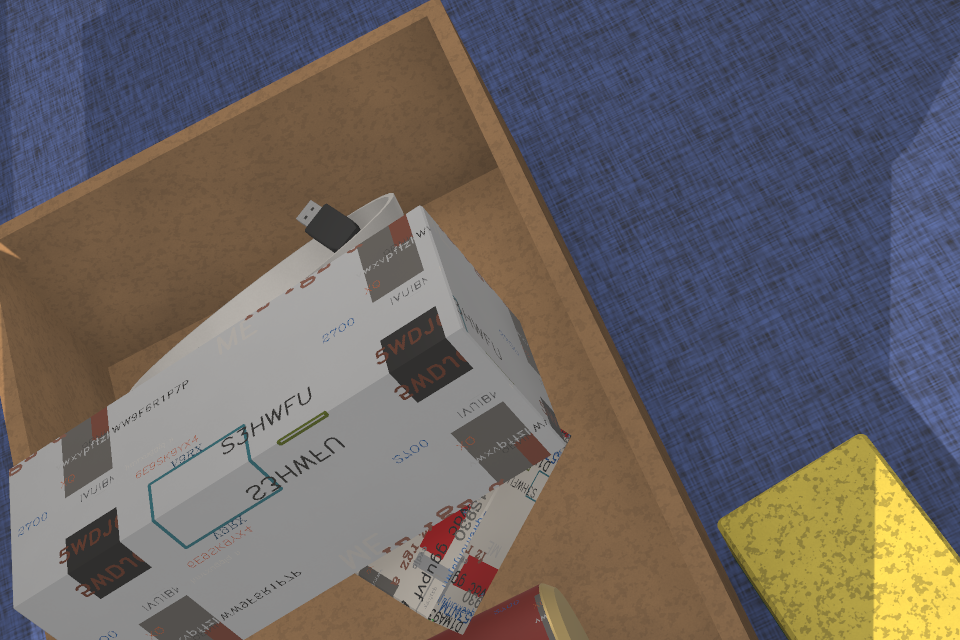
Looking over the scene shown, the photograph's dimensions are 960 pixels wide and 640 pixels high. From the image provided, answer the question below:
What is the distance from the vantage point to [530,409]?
2.247 feet

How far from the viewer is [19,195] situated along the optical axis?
1.083m

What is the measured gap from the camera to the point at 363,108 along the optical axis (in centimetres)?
89.8

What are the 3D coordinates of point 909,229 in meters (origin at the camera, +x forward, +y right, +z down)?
(0.852, 0.202, -0.043)

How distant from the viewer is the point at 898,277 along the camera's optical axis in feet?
2.754

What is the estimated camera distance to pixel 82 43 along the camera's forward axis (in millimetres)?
1141

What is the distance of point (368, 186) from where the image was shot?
939mm

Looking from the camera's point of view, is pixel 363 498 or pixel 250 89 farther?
pixel 250 89

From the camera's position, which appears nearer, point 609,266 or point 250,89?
point 609,266

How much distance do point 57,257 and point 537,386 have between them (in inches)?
12.17

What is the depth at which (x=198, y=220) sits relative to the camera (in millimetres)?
919

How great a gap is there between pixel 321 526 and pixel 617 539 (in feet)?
0.549

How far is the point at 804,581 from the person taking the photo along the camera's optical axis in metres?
0.738

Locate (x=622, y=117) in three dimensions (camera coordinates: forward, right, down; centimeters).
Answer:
(95.1, 7.5, -10.7)

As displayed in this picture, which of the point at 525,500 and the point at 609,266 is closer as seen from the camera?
the point at 525,500

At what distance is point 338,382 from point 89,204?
271 mm

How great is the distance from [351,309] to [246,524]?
91mm
